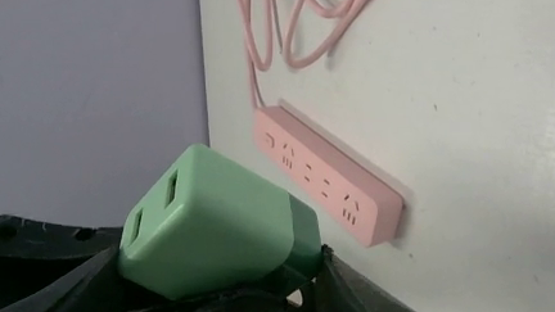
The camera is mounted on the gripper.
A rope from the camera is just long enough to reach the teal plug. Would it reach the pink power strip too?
No

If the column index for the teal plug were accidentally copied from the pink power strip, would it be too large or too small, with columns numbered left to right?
Too large

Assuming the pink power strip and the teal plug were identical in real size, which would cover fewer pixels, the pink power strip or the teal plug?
The pink power strip

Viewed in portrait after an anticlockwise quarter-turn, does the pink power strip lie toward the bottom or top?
Top

